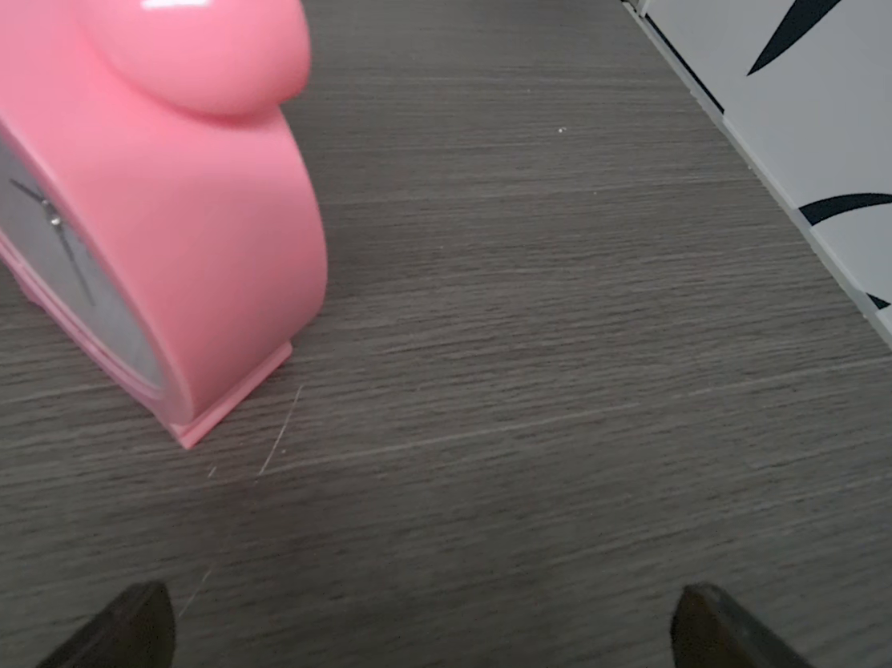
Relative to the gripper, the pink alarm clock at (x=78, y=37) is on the left.
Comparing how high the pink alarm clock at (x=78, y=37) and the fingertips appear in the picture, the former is higher.
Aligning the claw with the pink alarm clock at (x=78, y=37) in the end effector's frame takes 0.06 meters left and 0.08 meters up.
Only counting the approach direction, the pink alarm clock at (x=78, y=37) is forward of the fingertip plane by 0.03 meters.
